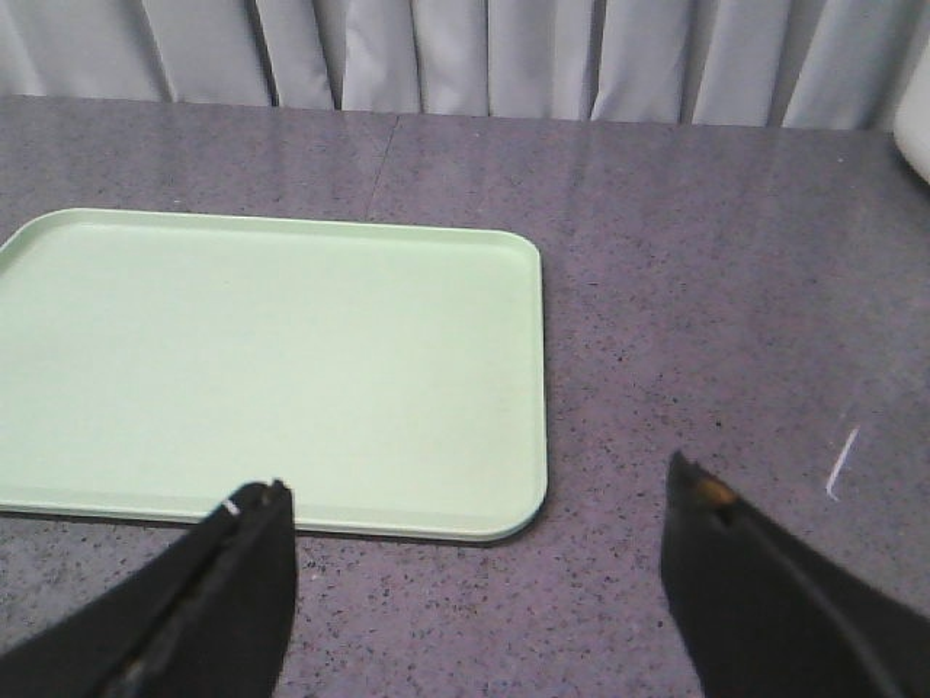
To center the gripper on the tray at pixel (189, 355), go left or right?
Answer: I'm going with left.
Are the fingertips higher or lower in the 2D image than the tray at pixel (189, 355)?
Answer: In the 2D image, the fingertips appear lower than the tray at pixel (189, 355).
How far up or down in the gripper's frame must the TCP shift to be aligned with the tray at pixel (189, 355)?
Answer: It's 4 in down.
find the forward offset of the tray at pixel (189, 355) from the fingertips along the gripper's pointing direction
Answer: 12 in in the pointing direction.
